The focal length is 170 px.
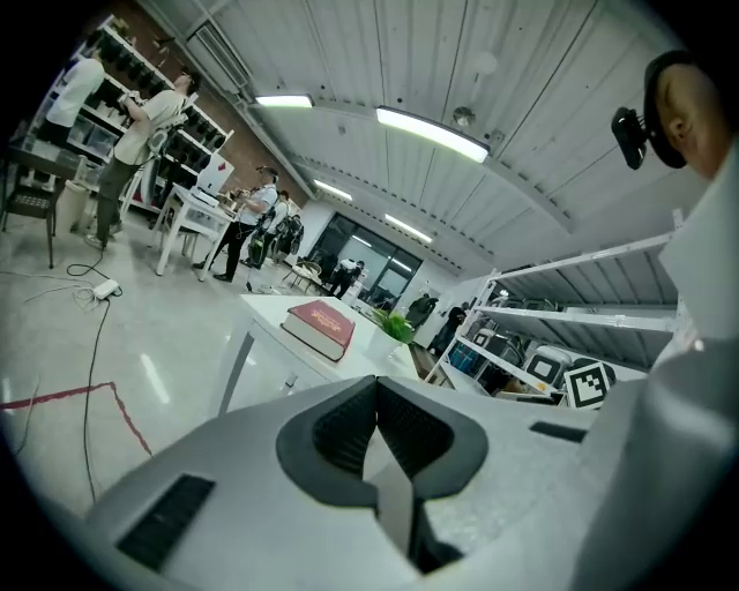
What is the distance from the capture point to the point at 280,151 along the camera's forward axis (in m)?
3.211

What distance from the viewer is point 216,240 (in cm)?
145.8

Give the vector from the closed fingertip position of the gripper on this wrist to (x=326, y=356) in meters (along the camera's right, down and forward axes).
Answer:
(-0.121, 0.104, 0.292)

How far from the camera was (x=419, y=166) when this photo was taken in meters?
2.265

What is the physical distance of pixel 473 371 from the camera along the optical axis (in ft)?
13.403

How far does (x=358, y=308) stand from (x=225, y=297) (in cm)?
351.6

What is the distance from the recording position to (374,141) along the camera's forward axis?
7.198 feet

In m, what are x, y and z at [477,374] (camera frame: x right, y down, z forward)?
(1.308, 1.040, 1.865)

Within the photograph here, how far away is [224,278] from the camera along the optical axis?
1.957 meters

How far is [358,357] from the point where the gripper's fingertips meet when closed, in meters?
0.430

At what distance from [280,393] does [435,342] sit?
4.130 m

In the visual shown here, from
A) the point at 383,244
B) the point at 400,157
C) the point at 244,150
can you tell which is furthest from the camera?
the point at 383,244

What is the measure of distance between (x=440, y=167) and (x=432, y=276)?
3.117m

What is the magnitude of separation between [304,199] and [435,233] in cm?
425.5

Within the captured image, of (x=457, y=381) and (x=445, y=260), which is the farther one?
(x=445, y=260)

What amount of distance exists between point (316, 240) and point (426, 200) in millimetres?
3418

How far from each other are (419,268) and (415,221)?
1.382 metres

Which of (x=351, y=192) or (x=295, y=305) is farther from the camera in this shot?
(x=351, y=192)

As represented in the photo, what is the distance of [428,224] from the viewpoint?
11.133 ft

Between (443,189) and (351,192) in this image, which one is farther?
(351,192)

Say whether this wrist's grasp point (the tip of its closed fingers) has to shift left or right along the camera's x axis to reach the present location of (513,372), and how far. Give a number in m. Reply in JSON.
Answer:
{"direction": "right", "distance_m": 0.862}

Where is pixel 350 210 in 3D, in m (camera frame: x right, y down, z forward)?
(-0.687, -2.507, 5.073)

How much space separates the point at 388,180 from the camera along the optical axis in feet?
10.052

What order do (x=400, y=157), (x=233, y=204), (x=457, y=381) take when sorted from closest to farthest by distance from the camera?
1. (x=457, y=381)
2. (x=400, y=157)
3. (x=233, y=204)

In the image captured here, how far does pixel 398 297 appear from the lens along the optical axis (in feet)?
15.987

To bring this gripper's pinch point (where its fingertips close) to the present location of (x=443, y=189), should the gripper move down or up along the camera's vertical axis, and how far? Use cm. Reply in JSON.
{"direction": "up", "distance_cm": 168.5}

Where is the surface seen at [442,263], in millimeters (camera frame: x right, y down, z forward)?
(1998, -795, 4733)
